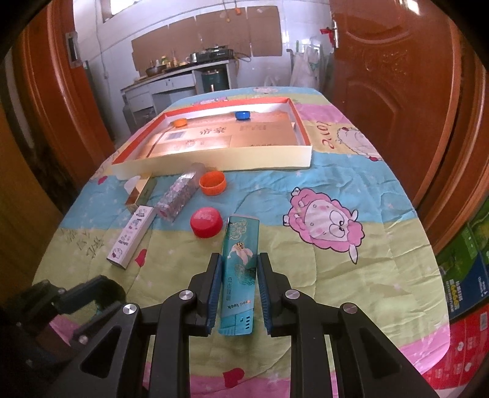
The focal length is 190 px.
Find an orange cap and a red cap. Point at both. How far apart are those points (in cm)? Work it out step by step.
Orange cap: at (213, 181), depth: about 21.4 cm
Red cap: at (206, 221), depth: about 16.9 cm
Offset in the image plane: about 4.3 cm
Depth offset = 21.4 - 16.9 = 4.5 cm
Straight-line distance = sqrt(offset in the image plane^2 + depth offset^2) = sqrt(4.3^2 + 4.5^2) = 6.2 cm
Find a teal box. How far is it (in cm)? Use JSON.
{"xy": [240, 248], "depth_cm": 11.9}
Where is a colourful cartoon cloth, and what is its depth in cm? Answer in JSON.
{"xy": [340, 226], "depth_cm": 16.1}
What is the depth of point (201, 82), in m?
1.493
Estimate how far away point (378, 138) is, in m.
0.535
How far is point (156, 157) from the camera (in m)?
0.229
